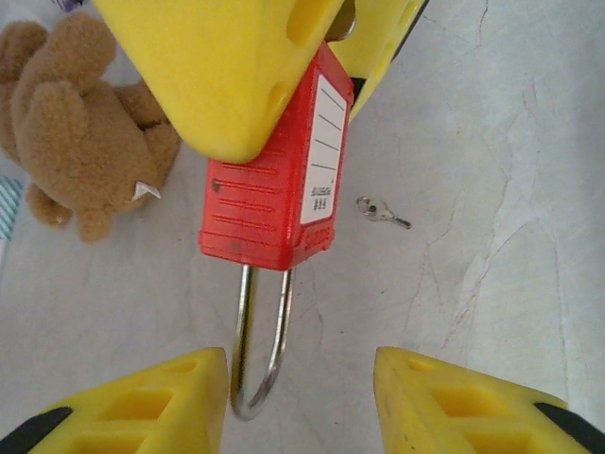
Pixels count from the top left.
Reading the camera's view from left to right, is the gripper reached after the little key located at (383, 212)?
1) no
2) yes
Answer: 1
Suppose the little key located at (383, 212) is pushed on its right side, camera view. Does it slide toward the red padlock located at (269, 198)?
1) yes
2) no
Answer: 1
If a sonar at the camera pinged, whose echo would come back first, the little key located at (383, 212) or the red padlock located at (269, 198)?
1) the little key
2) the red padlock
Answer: 2
